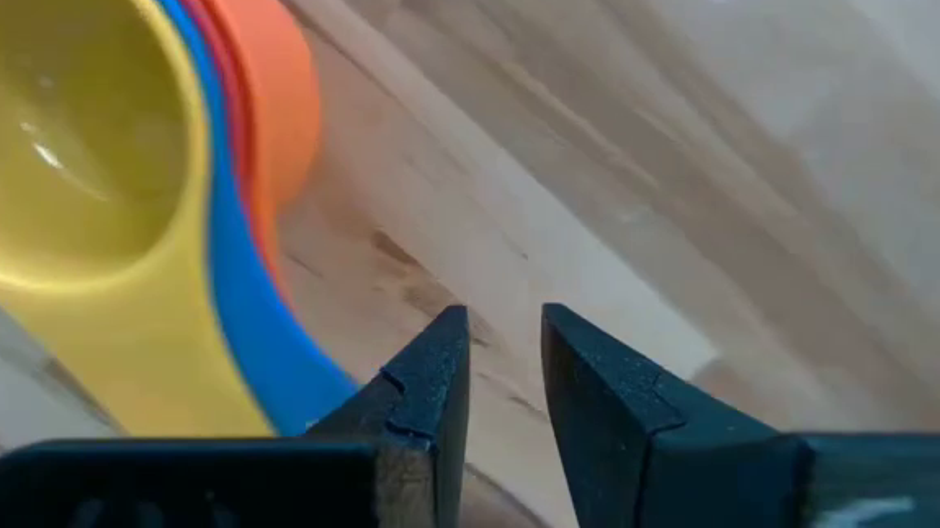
Give the along-axis distance from the fingertip plane to the red cup at (229, 38). [inches] Format: JSON
=> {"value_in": 0.4}
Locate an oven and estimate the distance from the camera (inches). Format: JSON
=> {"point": null, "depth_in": null}
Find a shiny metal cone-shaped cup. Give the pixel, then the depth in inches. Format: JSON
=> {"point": null, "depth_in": null}
